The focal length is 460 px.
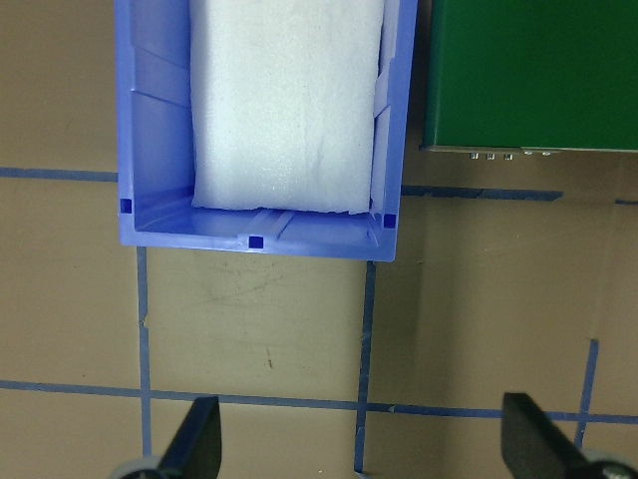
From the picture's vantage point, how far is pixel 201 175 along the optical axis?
43.1 centimetres

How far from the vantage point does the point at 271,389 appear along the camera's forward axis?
0.508 metres

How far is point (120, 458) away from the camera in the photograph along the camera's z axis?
0.531 m

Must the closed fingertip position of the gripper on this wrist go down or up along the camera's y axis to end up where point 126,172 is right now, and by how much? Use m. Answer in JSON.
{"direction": "up", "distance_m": 0.107}

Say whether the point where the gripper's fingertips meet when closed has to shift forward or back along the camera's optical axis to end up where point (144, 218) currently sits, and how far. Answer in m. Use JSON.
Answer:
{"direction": "forward", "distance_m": 0.188}

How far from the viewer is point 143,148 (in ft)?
1.125

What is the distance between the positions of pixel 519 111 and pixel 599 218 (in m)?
0.168

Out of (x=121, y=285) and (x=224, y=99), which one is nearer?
(x=224, y=99)

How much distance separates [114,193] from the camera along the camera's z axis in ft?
1.551

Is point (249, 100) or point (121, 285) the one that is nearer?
point (249, 100)

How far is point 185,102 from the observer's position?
0.415 meters

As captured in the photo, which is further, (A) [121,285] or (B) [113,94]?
(A) [121,285]

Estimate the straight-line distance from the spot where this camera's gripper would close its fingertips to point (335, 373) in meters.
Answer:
0.352

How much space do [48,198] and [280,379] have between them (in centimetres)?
30.9

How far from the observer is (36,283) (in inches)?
19.44

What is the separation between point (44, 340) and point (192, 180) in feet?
0.835

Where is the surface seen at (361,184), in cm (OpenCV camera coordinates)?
(3.7, -5.3, 43.0)

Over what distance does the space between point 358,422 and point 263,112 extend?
0.344 m

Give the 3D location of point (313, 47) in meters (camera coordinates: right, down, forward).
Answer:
(-0.007, -0.171, 0.409)

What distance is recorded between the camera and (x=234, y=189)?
0.433m

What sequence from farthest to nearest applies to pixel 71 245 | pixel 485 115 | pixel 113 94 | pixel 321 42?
pixel 71 245, pixel 113 94, pixel 321 42, pixel 485 115

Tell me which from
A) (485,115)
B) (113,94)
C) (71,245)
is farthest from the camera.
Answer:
(71,245)

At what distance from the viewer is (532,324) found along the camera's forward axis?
48.5 cm

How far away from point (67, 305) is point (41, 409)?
0.430 ft

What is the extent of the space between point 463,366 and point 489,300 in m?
0.078

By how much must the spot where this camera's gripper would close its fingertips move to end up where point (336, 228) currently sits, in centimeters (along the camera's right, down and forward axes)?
(0.0, -6.9, 23.0)

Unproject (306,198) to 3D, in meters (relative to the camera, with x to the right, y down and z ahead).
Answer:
(-0.014, -0.040, 0.433)
